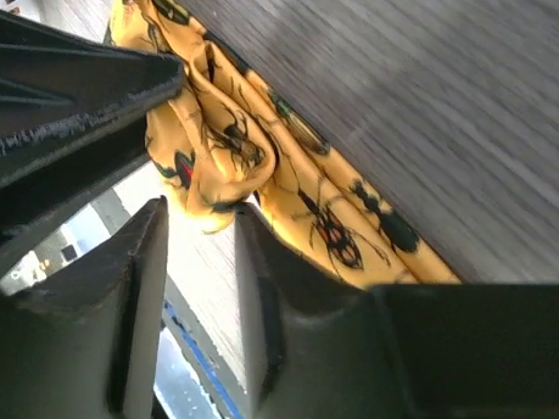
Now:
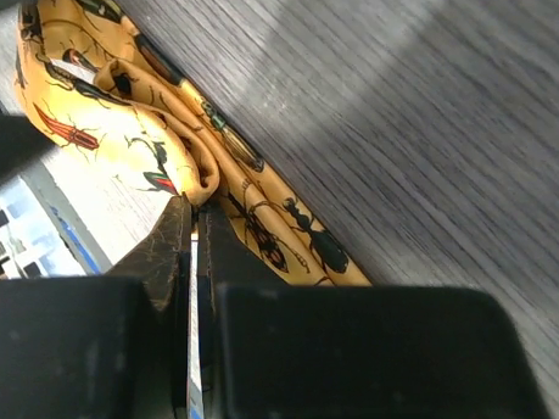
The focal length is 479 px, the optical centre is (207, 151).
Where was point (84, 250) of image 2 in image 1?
hidden
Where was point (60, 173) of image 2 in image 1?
[128, 195]
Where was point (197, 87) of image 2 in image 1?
[261, 74]
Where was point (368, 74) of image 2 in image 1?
[431, 24]
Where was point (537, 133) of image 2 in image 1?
out of view
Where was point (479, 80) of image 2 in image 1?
[548, 4]
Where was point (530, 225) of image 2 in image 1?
out of view
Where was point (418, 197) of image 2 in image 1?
[491, 149]
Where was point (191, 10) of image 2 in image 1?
out of view
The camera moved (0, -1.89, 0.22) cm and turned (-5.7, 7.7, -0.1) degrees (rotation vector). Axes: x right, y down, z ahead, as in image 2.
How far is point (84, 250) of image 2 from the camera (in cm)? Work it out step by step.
Same point in image 1: hidden, so can't triangulate
Depth ≈ 40.6 cm
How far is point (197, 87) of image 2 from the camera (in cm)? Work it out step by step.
Same point in image 1: (261, 74)
Lens distortion: small
Without the rotation = (261, 74) rotated by (5.7, -7.7, 0.1) degrees = (197, 25)
Shift in y = 25 − 87 = -62 px
Pixels from centre = 25 − 151 = -126 px
Depth = (focal length × move down − pixels from centre × move ahead) ÷ shift = (479 × (-1.89) − (-126) × 0.22) ÷ (-62) = (-905.31 − (-27.72)) ÷ (-62) = -877.59 ÷ (-62) = 14.2 cm
